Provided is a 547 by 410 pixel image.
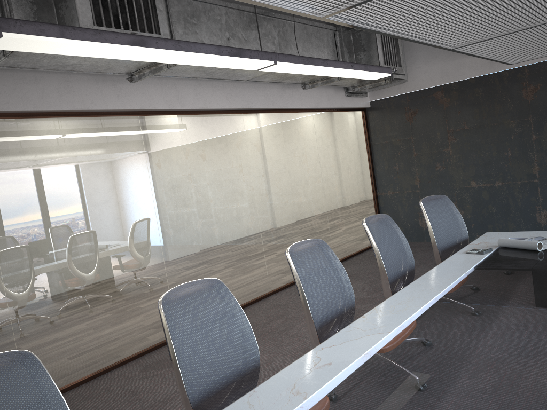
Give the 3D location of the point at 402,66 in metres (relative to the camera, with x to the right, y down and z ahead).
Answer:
(1.73, -1.86, 6.37)

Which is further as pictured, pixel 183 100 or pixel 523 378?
pixel 183 100

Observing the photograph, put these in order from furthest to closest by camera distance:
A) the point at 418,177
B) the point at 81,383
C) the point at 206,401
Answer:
1. the point at 418,177
2. the point at 81,383
3. the point at 206,401

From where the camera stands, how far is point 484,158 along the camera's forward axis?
286 inches

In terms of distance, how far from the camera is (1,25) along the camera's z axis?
219 cm

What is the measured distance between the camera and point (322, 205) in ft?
23.9

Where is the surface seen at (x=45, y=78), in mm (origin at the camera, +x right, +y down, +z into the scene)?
(-1960, -1084, 4065)

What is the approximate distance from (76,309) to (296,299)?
2.63 meters

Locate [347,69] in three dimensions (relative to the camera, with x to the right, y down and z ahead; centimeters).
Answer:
(70, -128, 448)

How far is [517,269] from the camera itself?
10.4ft

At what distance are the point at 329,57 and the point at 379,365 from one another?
14.5ft

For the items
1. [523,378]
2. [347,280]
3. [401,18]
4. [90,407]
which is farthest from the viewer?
[90,407]

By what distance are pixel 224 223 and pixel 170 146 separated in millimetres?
1149

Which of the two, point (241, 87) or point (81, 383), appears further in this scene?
point (241, 87)

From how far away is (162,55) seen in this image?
2927mm

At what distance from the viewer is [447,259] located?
368cm

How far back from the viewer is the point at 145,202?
192 inches

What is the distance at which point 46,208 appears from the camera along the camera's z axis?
4.12m

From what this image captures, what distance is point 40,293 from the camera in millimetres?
4043

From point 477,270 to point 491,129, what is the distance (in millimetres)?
4593

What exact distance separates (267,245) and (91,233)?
2468 mm

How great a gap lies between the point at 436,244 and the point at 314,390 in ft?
8.83
